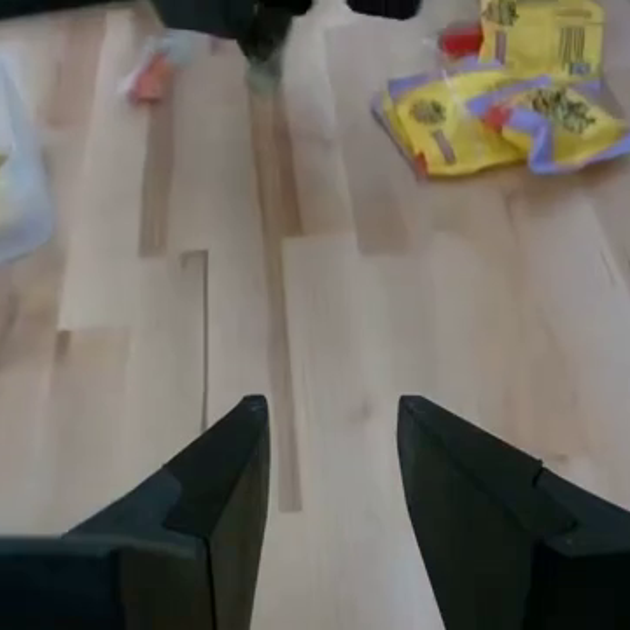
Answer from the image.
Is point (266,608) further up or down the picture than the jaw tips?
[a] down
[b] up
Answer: a
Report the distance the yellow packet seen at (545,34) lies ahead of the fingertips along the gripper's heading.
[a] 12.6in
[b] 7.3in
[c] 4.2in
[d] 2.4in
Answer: a
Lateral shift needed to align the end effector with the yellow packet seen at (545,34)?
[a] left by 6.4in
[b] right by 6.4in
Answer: b
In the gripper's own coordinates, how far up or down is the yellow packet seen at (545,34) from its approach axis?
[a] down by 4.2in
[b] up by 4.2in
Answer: b
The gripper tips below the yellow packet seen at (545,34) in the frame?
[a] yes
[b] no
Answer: a
